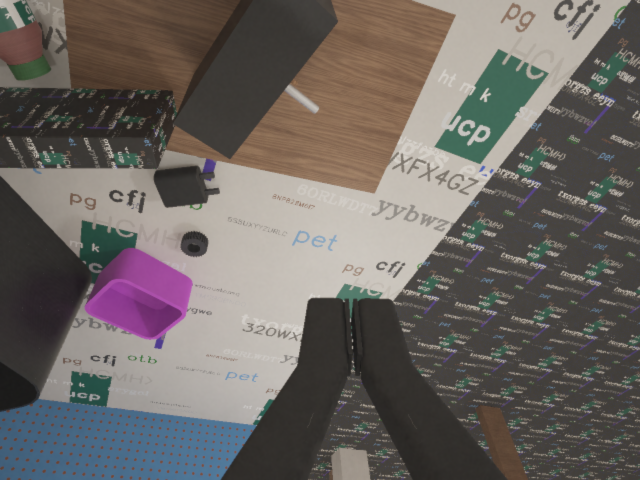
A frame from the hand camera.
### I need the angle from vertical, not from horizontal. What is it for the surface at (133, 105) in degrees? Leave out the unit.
0

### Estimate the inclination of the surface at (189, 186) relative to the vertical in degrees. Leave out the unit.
90

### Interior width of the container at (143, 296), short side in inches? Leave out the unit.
3.2

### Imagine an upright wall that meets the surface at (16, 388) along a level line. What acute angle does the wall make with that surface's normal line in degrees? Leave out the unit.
90

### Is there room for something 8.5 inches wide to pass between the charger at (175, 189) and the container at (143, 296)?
No

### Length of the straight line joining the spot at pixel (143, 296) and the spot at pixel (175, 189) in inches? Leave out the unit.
8.5

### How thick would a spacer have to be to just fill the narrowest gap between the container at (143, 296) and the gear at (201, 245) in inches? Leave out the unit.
1.8

